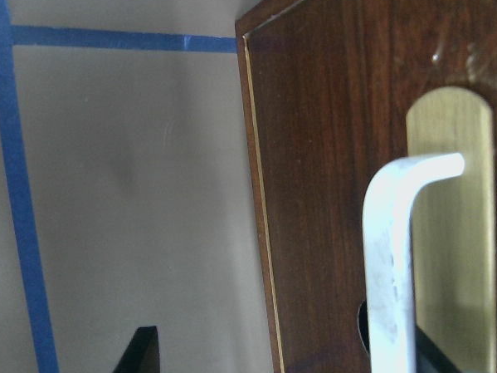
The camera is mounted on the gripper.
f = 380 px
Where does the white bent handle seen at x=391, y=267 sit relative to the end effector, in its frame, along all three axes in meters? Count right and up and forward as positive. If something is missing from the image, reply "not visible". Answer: (0.03, 0.04, -0.04)
